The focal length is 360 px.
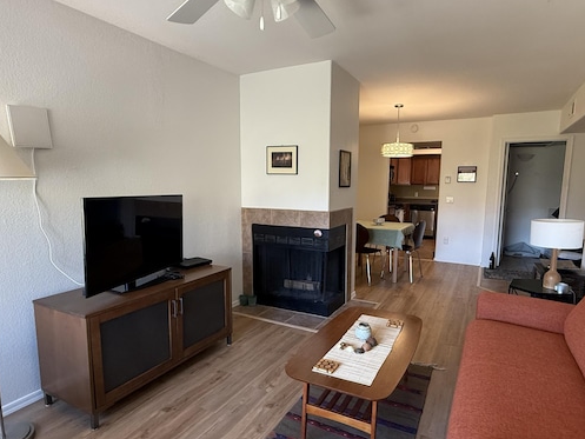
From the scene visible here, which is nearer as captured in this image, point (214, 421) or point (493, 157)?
point (214, 421)

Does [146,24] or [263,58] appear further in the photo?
[263,58]

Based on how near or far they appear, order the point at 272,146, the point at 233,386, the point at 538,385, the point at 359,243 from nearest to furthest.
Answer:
the point at 538,385 → the point at 233,386 → the point at 272,146 → the point at 359,243

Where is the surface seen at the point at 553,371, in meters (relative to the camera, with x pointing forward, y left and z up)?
(1.65, -1.29, -0.75)

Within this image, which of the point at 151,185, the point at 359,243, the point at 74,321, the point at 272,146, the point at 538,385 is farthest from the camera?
the point at 359,243

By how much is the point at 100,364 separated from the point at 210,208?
185 centimetres

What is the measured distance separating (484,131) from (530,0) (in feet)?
12.8

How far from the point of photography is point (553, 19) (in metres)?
2.38

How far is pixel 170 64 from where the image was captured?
10.1ft

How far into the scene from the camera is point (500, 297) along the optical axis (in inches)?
91.7

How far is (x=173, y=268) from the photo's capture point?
2.85 m

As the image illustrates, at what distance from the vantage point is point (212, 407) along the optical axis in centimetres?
215

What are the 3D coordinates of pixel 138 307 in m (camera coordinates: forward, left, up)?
(2.17, 0.92, -0.53)

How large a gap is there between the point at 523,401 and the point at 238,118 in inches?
136

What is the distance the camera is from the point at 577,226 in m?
2.41

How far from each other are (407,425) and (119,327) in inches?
68.4

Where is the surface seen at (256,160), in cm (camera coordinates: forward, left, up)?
(387, 38, 63)

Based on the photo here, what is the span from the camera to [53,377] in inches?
83.5

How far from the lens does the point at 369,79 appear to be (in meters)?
3.84

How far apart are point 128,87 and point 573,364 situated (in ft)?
11.0

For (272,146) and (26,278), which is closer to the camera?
(26,278)

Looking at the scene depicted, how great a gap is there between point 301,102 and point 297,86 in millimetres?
170

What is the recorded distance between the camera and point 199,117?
3.41 metres
